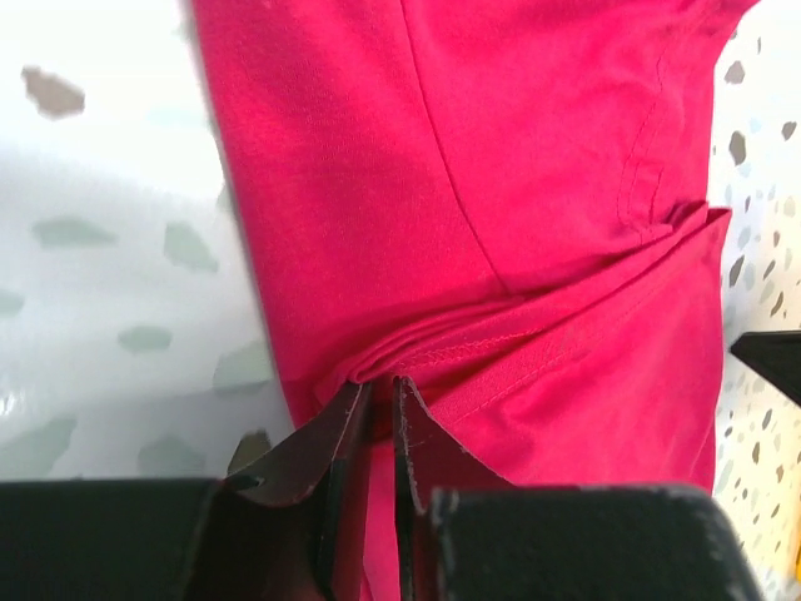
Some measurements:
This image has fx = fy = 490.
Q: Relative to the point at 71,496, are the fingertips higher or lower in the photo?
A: higher
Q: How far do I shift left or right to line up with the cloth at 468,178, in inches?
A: 1.1 inches to the right
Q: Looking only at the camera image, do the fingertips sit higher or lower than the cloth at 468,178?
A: lower
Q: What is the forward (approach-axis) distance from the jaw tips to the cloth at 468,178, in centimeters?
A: 6.1 centimeters
